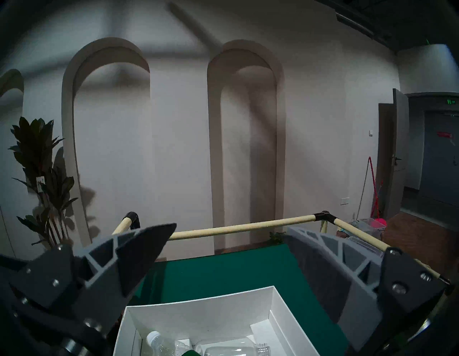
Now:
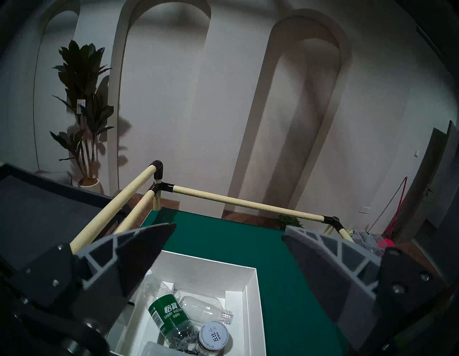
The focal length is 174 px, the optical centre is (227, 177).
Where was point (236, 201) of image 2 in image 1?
[224, 229]
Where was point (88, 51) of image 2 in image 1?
[38, 126]
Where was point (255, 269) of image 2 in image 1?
[273, 287]
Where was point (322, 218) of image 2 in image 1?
[313, 217]
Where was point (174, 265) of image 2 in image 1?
[183, 317]
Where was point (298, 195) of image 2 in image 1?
[281, 209]
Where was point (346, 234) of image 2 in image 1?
[341, 222]
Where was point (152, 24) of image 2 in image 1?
[95, 88]
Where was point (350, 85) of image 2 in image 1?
[290, 97]
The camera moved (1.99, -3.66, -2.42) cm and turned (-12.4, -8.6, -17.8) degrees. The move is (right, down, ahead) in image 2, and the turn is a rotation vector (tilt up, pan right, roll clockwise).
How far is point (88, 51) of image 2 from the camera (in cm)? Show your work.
In image 1: (38, 126)
Lens distortion: too large to triangulate
Estimated depth ≈ 105.1 cm
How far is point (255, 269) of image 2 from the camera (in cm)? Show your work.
In image 1: (273, 287)
Lens distortion: too large to triangulate
Estimated depth ≈ 38.0 cm
